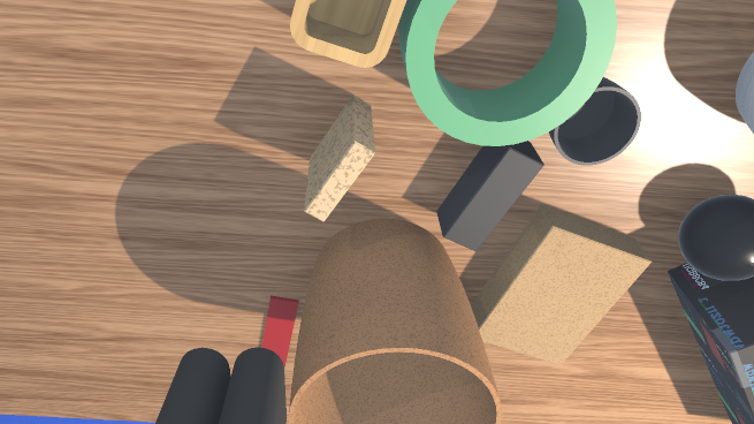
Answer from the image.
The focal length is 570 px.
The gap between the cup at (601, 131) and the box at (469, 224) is 1 centimeter.
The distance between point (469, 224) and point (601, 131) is 10 centimeters.
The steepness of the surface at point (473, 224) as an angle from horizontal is 0°.
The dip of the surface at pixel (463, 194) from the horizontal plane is 90°.
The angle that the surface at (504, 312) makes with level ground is 0°.
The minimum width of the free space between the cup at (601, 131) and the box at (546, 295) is 5 centimeters.
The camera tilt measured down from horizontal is 58°.
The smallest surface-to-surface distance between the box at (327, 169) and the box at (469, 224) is 8 centimeters.
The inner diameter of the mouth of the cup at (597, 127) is 4 centimeters.
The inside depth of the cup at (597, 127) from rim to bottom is 3 centimeters.
